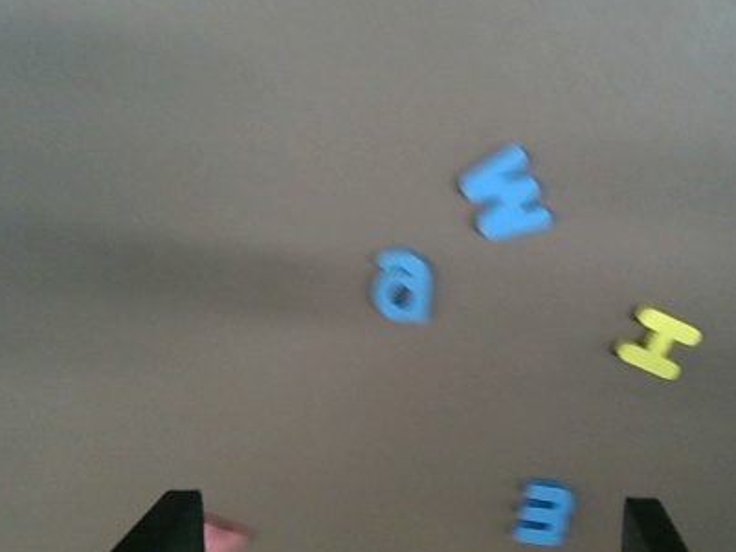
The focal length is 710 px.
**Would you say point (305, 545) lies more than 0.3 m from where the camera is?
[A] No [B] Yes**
[B] Yes

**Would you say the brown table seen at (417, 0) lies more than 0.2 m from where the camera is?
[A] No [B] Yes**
[B] Yes

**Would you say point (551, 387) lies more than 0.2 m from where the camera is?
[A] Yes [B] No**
[A] Yes

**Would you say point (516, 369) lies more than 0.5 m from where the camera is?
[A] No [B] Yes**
[A] No

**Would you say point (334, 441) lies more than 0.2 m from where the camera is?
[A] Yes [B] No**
[A] Yes

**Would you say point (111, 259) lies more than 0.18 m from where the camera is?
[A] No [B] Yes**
[B] Yes

